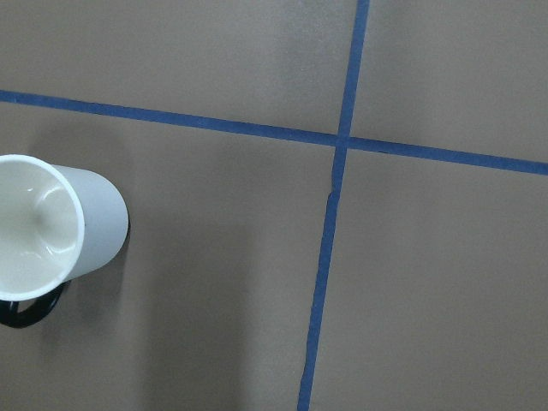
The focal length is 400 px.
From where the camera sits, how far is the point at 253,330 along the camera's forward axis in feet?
1.117

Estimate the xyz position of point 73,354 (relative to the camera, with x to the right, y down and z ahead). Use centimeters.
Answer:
(-17.7, 13.2, 34.6)

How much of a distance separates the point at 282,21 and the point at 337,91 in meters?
0.075

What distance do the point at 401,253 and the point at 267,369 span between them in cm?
15.1

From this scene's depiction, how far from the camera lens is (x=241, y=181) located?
33.9cm

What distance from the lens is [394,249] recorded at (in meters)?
0.335

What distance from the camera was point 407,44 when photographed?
1.089 ft

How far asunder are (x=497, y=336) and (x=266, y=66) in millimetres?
301

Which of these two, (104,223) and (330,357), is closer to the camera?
(104,223)

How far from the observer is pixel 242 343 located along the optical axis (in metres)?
0.341

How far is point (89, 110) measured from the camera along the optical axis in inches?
13.41

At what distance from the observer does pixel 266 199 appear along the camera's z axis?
0.338 metres

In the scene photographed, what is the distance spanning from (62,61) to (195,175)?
152 mm

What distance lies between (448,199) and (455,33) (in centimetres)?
13.9

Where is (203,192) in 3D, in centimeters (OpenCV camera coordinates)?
(-6.2, -1.0, 34.0)

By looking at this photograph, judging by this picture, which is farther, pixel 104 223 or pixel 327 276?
pixel 327 276

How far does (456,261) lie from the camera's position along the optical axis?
13.14 inches

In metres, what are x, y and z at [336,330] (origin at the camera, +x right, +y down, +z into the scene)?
(0.053, 0.108, 0.338)

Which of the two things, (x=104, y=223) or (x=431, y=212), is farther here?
(x=431, y=212)

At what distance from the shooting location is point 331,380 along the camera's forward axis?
33.9 cm
